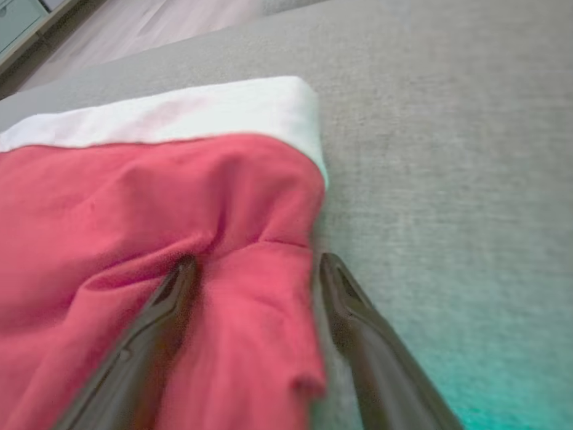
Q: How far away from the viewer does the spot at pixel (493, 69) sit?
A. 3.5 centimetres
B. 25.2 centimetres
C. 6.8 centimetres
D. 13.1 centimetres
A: D. 13.1 centimetres
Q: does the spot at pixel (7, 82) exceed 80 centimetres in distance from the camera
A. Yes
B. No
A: A. Yes
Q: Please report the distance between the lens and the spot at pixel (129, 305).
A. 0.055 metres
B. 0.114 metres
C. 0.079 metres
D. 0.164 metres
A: C. 0.079 metres
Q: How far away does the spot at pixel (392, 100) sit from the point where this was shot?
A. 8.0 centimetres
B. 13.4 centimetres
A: B. 13.4 centimetres
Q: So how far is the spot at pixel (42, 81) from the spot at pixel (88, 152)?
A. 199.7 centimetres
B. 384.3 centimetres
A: A. 199.7 centimetres
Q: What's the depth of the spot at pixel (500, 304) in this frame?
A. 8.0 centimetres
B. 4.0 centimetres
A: A. 8.0 centimetres
